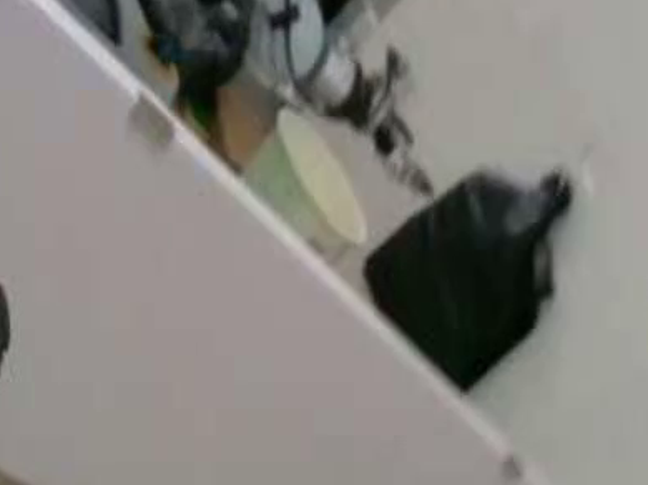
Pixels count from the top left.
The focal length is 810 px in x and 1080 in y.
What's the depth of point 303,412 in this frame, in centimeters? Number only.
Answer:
97.8
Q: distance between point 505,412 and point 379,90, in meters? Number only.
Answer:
0.529
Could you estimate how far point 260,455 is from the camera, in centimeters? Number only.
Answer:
99.7
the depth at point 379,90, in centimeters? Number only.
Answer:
113.7
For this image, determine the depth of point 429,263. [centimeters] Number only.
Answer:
155.6
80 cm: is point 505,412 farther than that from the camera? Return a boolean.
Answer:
True
